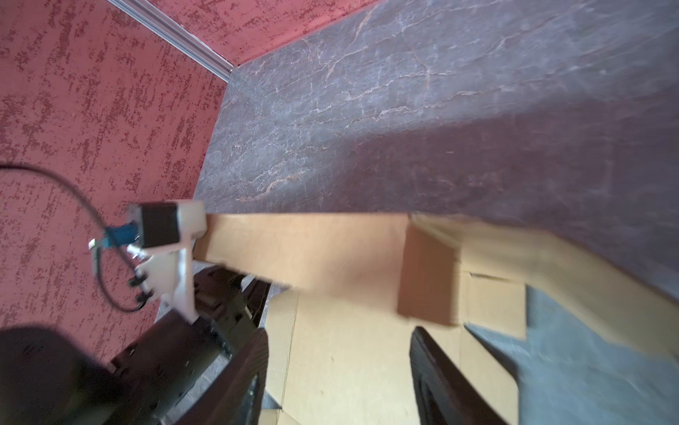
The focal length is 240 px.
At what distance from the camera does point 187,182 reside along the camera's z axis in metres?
0.644

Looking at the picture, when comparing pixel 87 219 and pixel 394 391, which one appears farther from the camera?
pixel 87 219

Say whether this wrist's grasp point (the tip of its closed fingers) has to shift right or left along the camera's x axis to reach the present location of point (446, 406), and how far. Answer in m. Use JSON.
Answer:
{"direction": "right", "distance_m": 0.031}

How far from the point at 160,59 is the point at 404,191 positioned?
0.662 meters

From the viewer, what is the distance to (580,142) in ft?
0.581

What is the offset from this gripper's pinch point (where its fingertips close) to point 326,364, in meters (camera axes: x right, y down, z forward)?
(-0.008, 0.114, 0.170)

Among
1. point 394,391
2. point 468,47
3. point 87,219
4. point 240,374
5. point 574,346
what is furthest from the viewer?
point 87,219

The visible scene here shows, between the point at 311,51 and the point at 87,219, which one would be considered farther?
the point at 87,219

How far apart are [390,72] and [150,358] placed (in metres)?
0.358

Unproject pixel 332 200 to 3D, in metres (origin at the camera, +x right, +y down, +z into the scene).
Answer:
(-0.004, -0.007, 0.314)

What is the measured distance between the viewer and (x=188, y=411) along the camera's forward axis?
6.0cm

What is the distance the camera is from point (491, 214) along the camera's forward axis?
0.662 ft

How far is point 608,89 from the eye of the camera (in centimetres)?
17.4

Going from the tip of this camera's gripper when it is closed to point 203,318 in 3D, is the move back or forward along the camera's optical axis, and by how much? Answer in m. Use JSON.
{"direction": "forward", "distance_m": 0.100}

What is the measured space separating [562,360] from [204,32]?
0.779 m

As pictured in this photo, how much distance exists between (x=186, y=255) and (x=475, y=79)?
30.1 cm

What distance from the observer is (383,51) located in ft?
1.043

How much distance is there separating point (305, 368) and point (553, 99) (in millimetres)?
347

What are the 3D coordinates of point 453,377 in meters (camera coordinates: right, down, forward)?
(0.034, 0.045, 0.067)

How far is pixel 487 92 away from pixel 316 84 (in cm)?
25.6

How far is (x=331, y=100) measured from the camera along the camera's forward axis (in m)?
0.360

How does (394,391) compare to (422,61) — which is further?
(422,61)

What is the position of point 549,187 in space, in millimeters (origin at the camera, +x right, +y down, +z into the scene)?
(165, -13, 183)

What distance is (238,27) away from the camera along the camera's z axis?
0.513 meters

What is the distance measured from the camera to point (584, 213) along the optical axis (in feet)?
0.550

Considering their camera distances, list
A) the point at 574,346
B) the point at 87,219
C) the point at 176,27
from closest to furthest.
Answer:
the point at 574,346, the point at 87,219, the point at 176,27

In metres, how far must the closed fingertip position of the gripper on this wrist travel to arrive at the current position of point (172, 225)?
0.152
